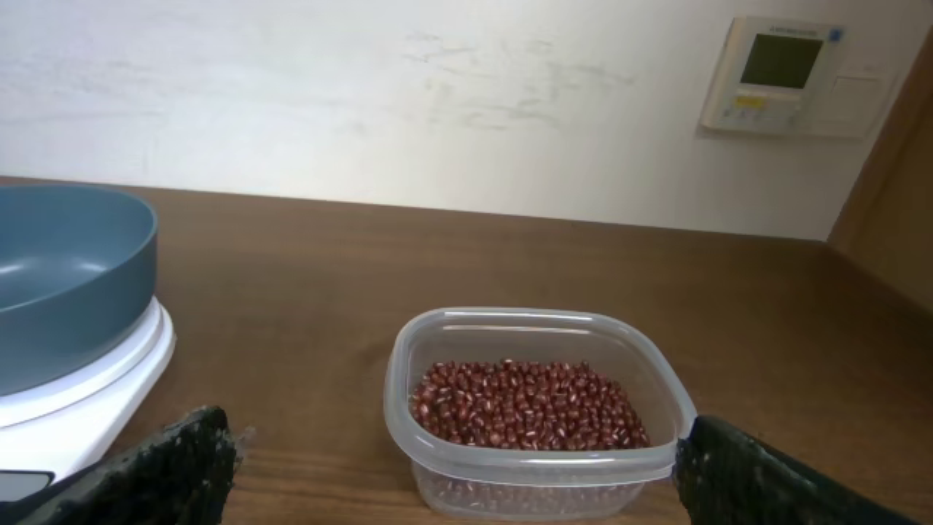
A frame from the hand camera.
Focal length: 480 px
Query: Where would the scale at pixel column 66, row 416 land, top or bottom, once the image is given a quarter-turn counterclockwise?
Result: bottom
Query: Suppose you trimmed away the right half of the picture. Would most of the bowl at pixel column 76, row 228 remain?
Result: yes
